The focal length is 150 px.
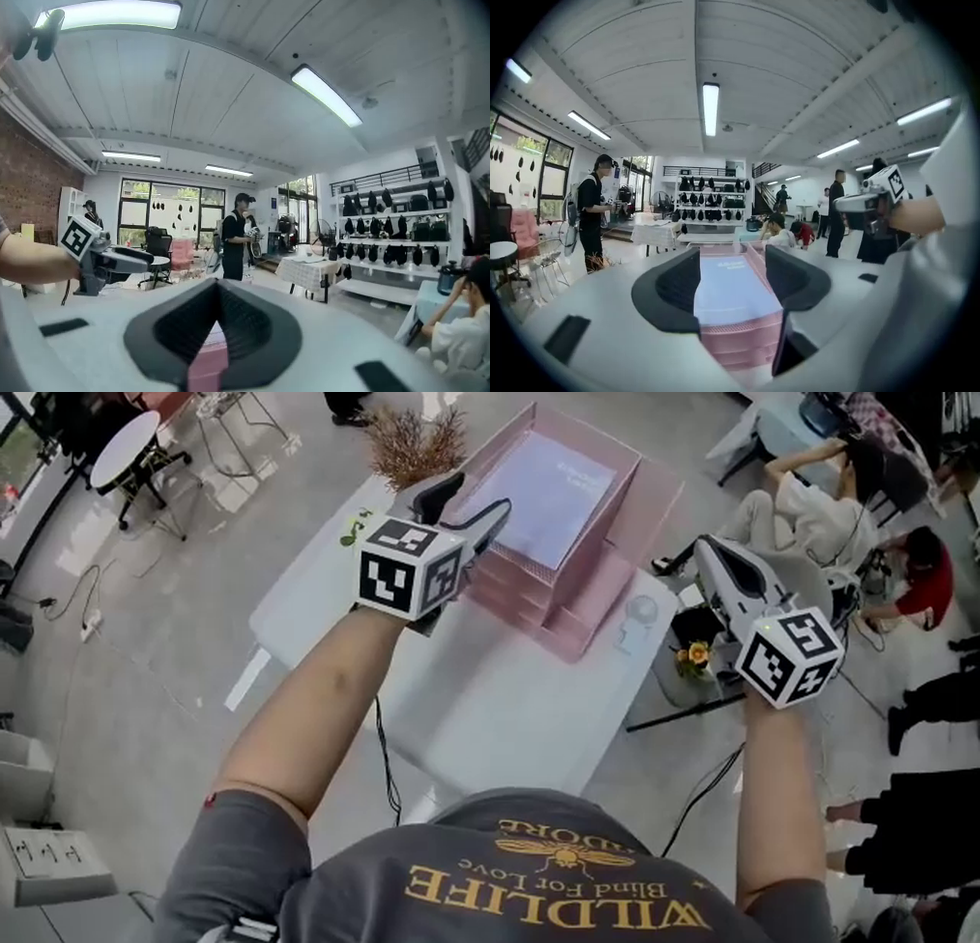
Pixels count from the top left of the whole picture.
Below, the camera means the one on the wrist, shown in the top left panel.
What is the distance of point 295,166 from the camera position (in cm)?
400.9

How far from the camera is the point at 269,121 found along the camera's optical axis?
221.5 cm

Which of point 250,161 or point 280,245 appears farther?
point 280,245

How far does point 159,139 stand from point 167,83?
1.25 meters

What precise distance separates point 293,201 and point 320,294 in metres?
4.28

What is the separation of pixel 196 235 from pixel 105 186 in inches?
123.81

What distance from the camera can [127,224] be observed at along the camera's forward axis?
3378mm

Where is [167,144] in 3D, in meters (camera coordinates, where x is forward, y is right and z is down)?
(2.443, -1.414, -1.003)

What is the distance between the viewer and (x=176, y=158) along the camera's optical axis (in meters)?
3.31

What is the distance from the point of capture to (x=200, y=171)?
167.95 inches

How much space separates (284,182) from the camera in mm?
4567

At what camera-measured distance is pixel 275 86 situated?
5.138ft

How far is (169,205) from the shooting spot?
397.9 centimetres

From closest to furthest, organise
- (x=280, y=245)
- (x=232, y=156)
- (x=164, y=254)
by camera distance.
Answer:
(x=164, y=254)
(x=232, y=156)
(x=280, y=245)

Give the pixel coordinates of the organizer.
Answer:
[206,373]

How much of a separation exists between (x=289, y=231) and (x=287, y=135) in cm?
415.6

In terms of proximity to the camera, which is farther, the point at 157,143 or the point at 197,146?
the point at 197,146

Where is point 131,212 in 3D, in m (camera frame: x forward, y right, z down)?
(3.447, -3.290, 0.444)
